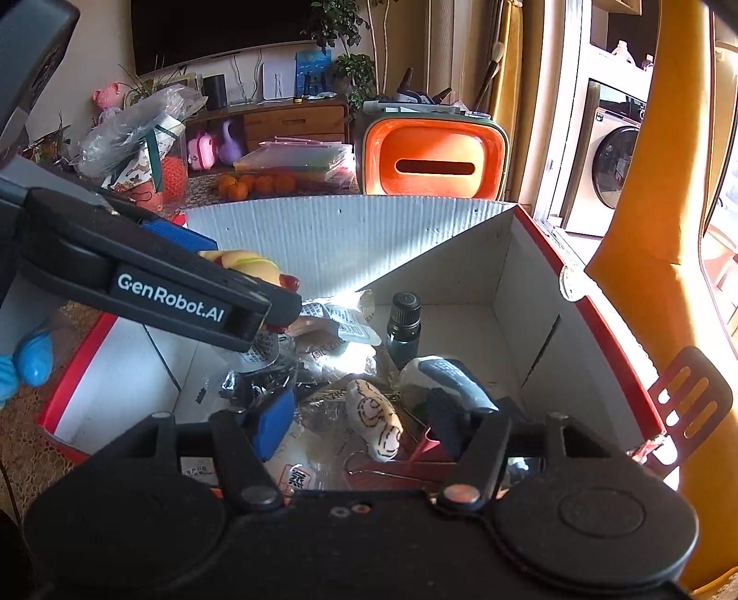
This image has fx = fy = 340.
1. Which one is more in the foreground, the point at (570, 101) or the red-rimmed cardboard box seen at (580, 350)?
The red-rimmed cardboard box seen at (580, 350).
2. Which one's further back, the point at (156, 258) or the dark dropper bottle?
The dark dropper bottle is the more distant one.
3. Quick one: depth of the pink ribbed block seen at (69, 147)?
No pink ribbed block in view, so I can't say.
